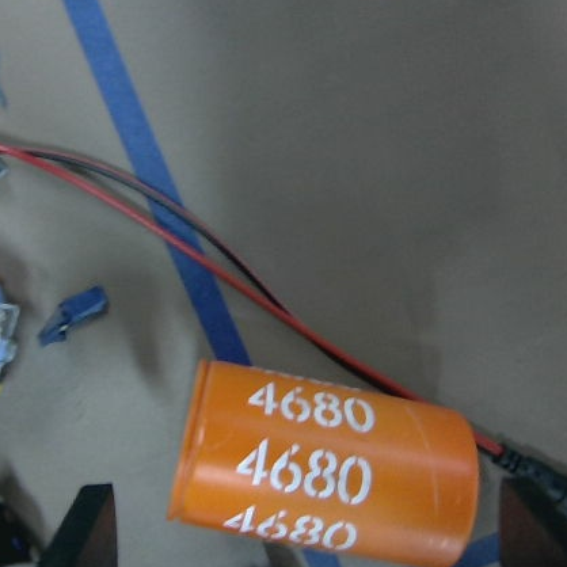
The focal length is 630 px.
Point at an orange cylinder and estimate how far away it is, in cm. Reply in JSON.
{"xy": [293, 460], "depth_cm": 16.3}
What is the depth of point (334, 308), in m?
0.20
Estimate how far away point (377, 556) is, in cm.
17.1
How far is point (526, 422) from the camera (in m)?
0.21
